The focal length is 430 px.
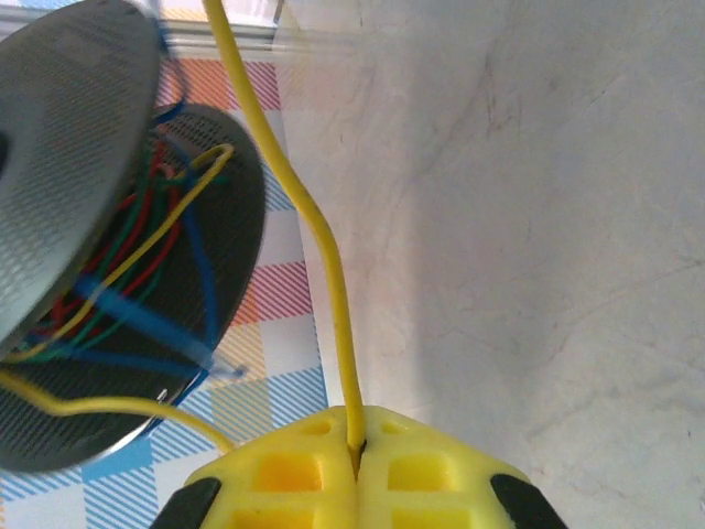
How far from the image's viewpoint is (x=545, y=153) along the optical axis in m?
0.216

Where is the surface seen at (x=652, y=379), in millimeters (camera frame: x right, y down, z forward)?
(127, 47, 179)

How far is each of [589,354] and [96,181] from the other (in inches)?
8.51

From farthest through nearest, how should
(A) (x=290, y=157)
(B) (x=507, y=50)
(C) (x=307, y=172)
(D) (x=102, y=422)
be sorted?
(A) (x=290, y=157)
(C) (x=307, y=172)
(B) (x=507, y=50)
(D) (x=102, y=422)

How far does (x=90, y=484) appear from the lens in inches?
22.76

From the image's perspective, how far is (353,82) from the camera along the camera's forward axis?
421 mm

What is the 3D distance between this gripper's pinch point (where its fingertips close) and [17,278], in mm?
102

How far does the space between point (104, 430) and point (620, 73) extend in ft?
0.816

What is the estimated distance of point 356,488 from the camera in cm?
6.1

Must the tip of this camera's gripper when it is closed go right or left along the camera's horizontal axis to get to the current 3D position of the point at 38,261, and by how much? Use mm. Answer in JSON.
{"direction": "left", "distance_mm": 87}

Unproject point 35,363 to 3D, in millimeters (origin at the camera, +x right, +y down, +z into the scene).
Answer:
(-133, 41, 182)

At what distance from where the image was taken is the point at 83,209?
0.121 metres

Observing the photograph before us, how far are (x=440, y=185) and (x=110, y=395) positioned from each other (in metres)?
0.236

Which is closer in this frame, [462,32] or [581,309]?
[581,309]

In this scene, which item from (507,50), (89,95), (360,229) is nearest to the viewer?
(89,95)

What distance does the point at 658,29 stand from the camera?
0.161 metres

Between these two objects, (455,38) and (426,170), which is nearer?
(455,38)

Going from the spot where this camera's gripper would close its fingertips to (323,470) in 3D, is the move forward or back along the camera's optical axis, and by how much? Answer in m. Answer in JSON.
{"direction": "back", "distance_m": 0.024}

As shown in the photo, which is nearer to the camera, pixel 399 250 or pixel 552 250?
pixel 552 250

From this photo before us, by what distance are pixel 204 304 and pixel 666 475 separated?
201 mm

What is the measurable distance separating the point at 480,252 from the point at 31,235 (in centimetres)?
23.0

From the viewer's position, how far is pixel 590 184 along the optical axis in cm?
19.5

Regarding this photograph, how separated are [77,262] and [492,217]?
0.215m

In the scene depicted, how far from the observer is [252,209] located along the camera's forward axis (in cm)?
17.9

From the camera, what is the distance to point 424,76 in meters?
0.306

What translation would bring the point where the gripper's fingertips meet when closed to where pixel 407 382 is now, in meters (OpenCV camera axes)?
(0.052, 0.070, 0.297)

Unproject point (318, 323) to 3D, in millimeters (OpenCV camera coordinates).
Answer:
(-42, 84, 635)
